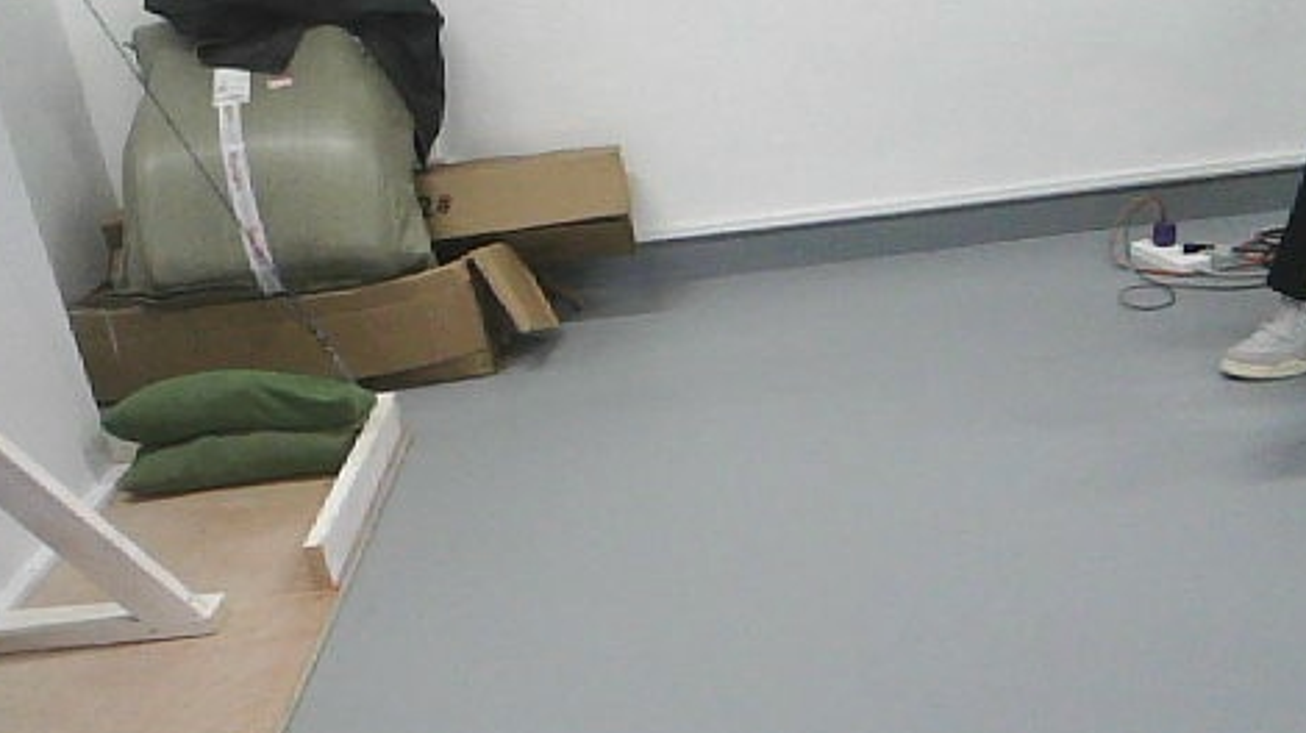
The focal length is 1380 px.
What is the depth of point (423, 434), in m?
2.731
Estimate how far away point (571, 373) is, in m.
2.941
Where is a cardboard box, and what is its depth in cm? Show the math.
Location: (557, 206)
Endpoints: (520, 158), (532, 263)
Size in pixels = √((532 − 520)² + (263 − 158)²) = 106 px
True size ≈ 23.0 cm
Depth = focal length × true size / size in pixels = 1380 × 23.0 / 106 = 299.4 cm
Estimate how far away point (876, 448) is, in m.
2.411
